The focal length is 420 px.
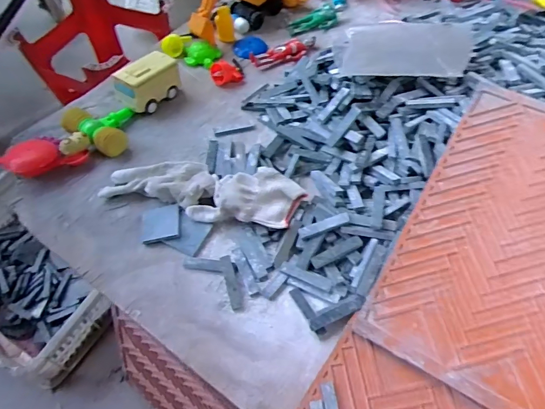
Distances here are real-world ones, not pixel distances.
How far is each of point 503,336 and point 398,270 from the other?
121 mm

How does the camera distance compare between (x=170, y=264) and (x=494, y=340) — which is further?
(x=170, y=264)

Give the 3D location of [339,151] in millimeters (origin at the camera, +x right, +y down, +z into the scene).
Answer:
(95, -76, 593)

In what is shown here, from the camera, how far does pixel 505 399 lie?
403mm

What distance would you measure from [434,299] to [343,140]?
0.247 metres

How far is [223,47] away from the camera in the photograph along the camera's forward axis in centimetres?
74.1

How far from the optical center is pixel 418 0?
82.8 cm

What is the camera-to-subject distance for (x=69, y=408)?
2.549ft

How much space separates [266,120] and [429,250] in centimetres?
30.8

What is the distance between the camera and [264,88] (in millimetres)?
685

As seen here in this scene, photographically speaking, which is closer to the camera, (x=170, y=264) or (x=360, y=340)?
(x=360, y=340)

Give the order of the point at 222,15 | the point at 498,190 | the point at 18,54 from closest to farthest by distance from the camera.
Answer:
the point at 498,190 < the point at 222,15 < the point at 18,54

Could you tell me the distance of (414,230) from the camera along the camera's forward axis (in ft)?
1.608

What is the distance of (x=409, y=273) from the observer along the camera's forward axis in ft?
1.548

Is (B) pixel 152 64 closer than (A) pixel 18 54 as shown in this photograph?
Yes

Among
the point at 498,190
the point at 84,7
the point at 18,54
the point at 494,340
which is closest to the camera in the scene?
the point at 494,340

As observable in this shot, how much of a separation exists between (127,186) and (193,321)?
19.9 cm

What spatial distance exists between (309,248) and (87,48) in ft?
2.852

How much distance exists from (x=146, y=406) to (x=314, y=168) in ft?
1.833

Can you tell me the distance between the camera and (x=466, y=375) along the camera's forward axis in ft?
1.379

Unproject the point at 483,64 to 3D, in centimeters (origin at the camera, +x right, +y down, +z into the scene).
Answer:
(31.1, -20.7, 60.6)

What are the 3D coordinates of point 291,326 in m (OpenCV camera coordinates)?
(0.023, 0.139, 0.484)

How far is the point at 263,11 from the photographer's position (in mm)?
760
